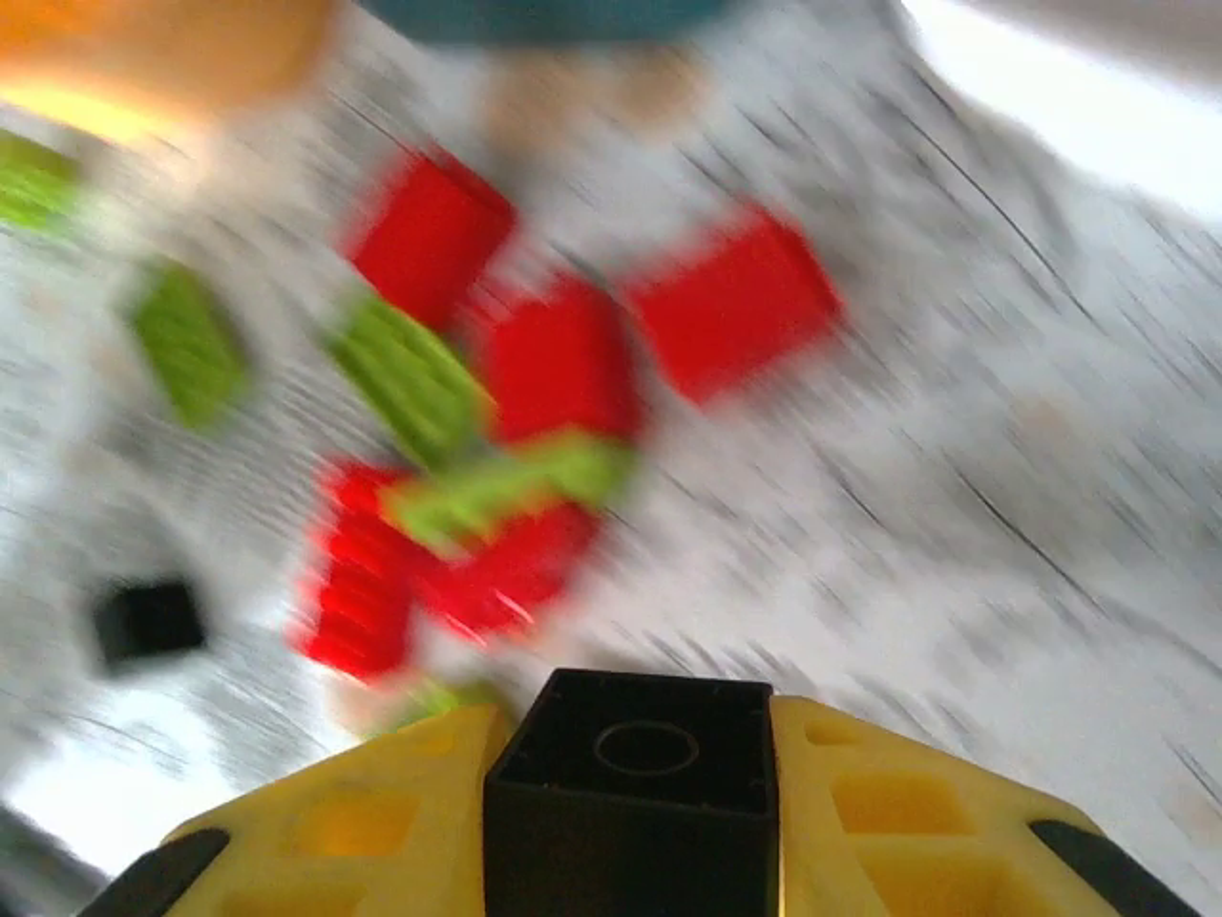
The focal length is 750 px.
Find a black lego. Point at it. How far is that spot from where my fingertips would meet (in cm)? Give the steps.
Where the fingertips would meet: at (626, 742), depth: about 9.3 cm
Black lego: at (648, 805), depth: about 6.3 cm
Forward = object depth - fingertip depth = 6.3 - 9.3 = -3.0 cm
Right of the fingertips: about 0.1 cm
Down from the fingertips: about -0.6 cm
Total distance = sqrt(forward^2 + right^2 + down^2) = sqrt((-3.0)^2 + 0.1^2 + (-0.6)^2) = 3.1 cm
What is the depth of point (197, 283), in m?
0.286
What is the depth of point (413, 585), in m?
0.226
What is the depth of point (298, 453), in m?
0.260
